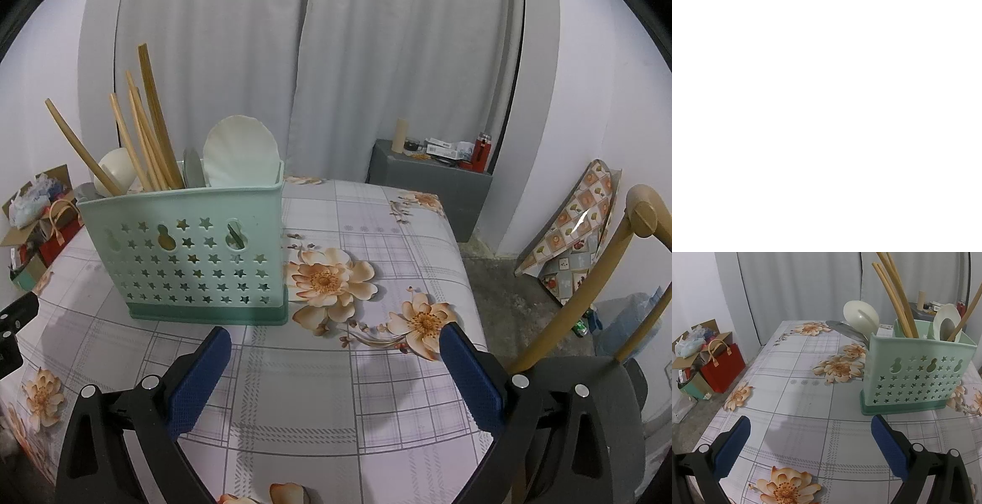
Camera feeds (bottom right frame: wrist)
Distance of the table at column 785, row 405 from camera < 100 mm?
Options: No | Yes
Answer:
No
Distance of the utensil caddy at column 916, row 376 from camera < 110 mm?
Options: No | Yes
Answer:
No
Distance of the surface at column 820, row 272 from camera < 2000 mm?
Options: No | Yes
Answer:
Yes
Distance of the surface at column 879, row 467 from camera < 300 mm?
Options: No | Yes
Answer:
Yes
Distance of the surface at column 802, row 358 from camera < 300 mm?
Options: No | Yes
Answer:
No
